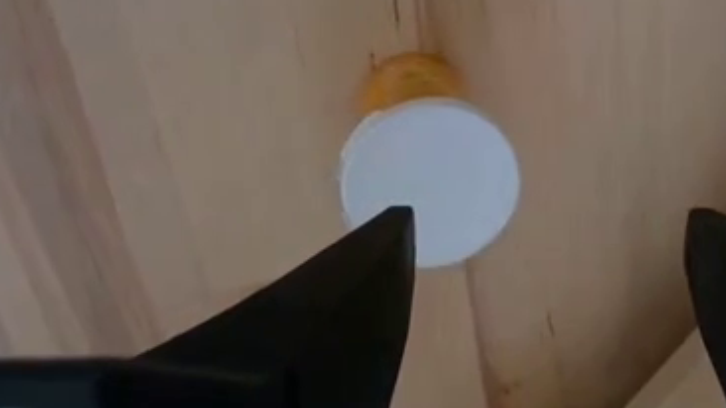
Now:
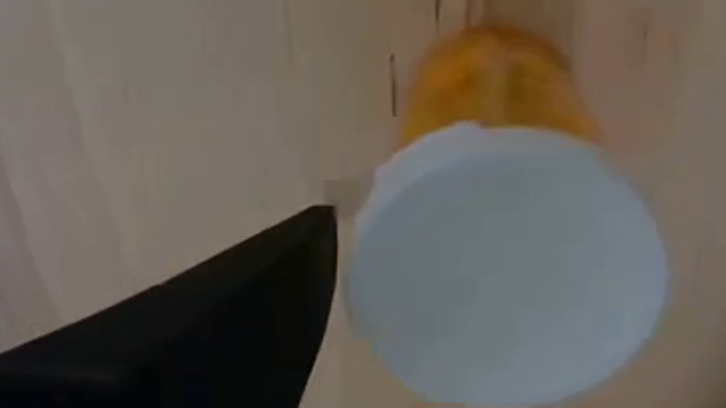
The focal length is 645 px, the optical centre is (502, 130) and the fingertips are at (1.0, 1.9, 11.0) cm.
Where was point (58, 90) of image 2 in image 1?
[141, 106]
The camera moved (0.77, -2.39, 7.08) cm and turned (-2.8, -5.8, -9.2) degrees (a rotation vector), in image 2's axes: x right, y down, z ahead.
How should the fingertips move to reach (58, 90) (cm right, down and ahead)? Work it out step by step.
In image 1: (141, 106)
Lens distortion: small
Without the rotation = (141, 106) rotated by (2.8, 5.8, 9.2) degrees = (231, 26)
Disparity in x = 231 - 58 = 173 px
Pixels from centre = 231 - 502 = -271 px
Depth = (focal length * move right - pixels from centre * move ahead) / disparity = (645 * 0.77 - (-271) * 7.08) / 173 = (496.65 - (-1918.68)) / 173 = 2415.33 / 173 = 14.0 cm
Right of the camera ~ -9.8 cm
Down from the camera ~ -0.9 cm
From the fingertips = (right, down, depth) - fingertips = (-9.8, -0.9, 14.0) - (1.0, 1.9, 11.0) = (-10.8, -2.8, 3.0) cm
Between the fingers? no
